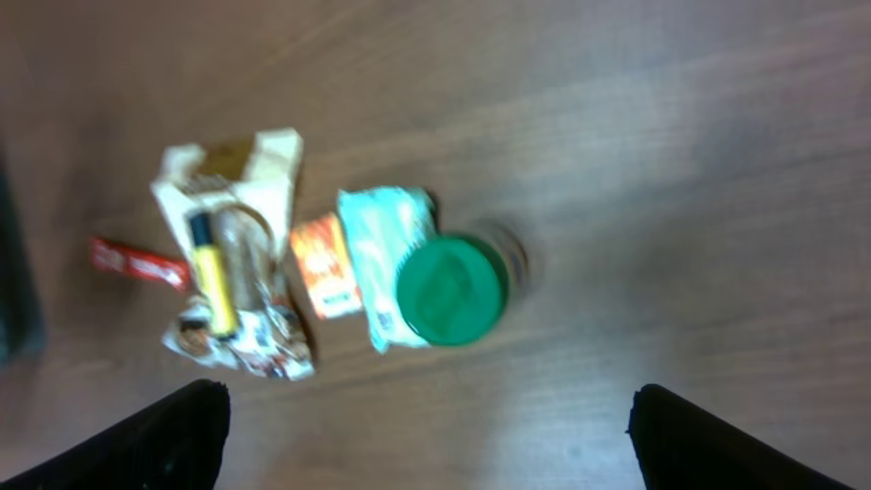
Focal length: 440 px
To get to the orange packet, must the green-lidded jar move right or left in the picture?
Left
is the green-lidded jar less than 10 centimeters across
Reply YES or NO.
YES
